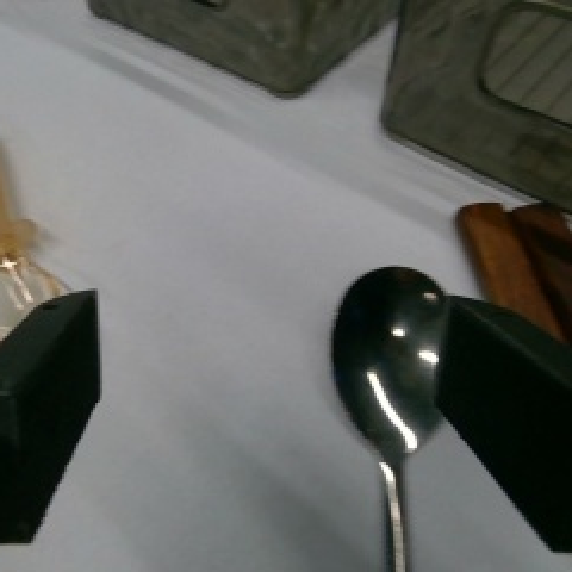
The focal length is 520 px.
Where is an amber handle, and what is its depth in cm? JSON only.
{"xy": [499, 256], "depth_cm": 15.9}
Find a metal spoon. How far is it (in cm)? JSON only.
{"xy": [389, 320], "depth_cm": 14.3}
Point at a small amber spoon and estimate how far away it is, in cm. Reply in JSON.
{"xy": [25, 287], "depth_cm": 18.0}
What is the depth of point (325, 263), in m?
0.17
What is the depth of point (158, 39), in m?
0.26
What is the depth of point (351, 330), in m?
0.14
